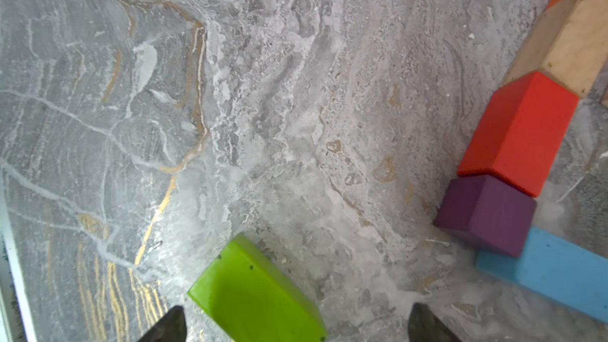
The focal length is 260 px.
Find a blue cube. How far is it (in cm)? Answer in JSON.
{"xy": [557, 269], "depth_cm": 12.8}
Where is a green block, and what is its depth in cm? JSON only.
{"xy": [253, 302], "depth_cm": 11.6}
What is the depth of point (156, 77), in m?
0.150
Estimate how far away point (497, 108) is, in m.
0.151
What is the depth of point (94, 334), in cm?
13.6
